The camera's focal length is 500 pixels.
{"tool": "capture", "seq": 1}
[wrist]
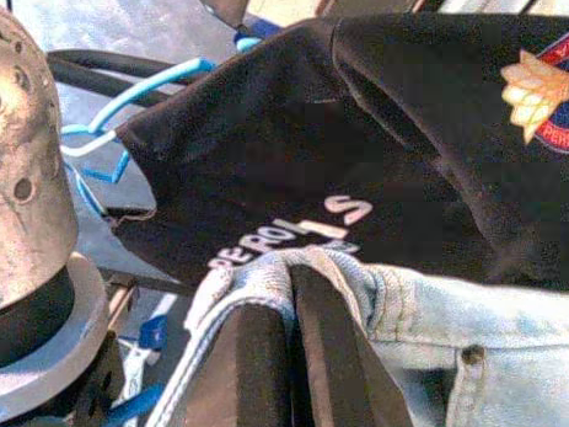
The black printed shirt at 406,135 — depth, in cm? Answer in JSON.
{"answer_cm": 31.6}
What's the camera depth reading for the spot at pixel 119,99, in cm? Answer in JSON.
{"answer_cm": 34.5}
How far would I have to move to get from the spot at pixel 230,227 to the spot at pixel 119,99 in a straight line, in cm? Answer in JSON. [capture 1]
{"answer_cm": 15.8}
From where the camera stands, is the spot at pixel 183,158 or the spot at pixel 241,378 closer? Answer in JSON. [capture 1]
{"answer": "spot at pixel 241,378"}
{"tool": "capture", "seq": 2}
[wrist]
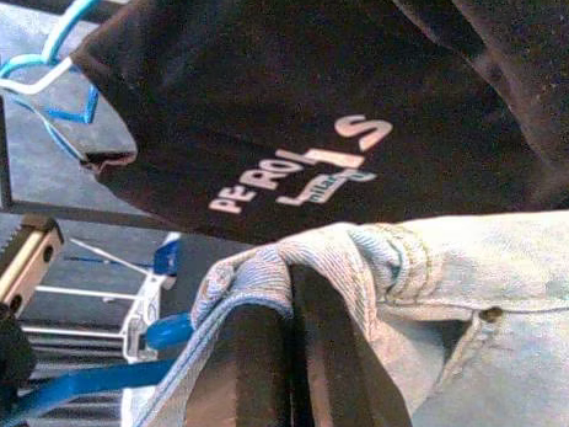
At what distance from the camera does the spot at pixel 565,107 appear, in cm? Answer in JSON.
{"answer_cm": 25.4}
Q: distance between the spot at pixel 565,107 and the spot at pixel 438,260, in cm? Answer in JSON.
{"answer_cm": 18.8}
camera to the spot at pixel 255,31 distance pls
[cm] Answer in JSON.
{"answer_cm": 25.2}
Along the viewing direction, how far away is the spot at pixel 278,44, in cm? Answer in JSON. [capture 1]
{"answer_cm": 27.5}
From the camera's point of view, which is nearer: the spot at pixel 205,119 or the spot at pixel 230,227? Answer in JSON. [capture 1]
{"answer": "spot at pixel 205,119"}
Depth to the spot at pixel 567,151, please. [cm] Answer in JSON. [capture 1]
{"answer_cm": 32.3}
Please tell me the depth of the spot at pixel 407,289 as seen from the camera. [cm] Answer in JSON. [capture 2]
{"answer_cm": 10.9}
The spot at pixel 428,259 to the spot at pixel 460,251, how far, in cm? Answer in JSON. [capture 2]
{"answer_cm": 0.9}
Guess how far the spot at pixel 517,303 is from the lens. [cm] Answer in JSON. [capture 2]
{"answer_cm": 12.2}
